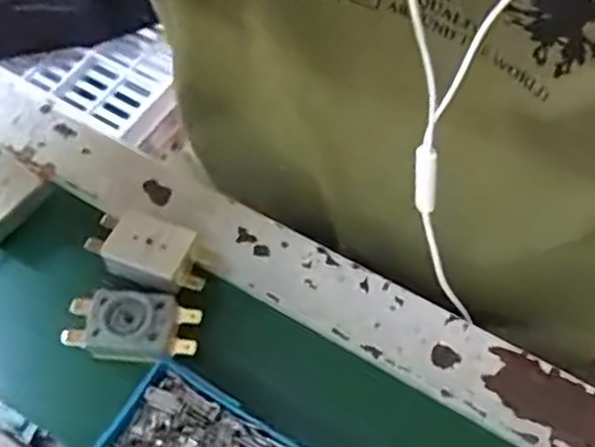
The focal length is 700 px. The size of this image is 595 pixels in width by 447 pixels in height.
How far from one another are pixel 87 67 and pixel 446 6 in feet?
1.669

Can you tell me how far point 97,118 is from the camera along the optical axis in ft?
2.186

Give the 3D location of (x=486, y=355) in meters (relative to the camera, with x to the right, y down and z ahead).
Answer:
(0.086, 0.060, 0.317)

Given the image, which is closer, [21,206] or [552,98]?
[552,98]

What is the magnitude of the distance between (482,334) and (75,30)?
0.543 metres

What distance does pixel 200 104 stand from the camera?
38.2cm

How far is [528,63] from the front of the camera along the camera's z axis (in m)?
0.252

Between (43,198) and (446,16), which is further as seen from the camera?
(43,198)

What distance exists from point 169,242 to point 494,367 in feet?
0.524

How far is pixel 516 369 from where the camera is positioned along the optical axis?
12.38 inches

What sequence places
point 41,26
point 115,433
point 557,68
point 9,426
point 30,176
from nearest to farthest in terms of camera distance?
point 557,68 < point 115,433 < point 9,426 < point 30,176 < point 41,26

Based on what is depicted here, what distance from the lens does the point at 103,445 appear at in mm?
280

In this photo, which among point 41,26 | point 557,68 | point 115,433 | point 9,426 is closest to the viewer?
point 557,68

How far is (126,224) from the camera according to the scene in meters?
0.333

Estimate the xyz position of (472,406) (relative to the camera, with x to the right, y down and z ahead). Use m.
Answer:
(0.077, 0.080, 0.305)

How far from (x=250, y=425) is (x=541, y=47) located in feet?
0.604

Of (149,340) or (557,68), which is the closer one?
(557,68)

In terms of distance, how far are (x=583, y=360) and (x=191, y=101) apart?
0.256 m

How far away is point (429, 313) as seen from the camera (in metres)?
0.327

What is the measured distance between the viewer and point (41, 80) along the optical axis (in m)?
0.686

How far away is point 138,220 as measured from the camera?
336 mm

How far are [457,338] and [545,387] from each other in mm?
43

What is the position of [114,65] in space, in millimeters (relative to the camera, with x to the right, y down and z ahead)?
(-182, -157, 695)
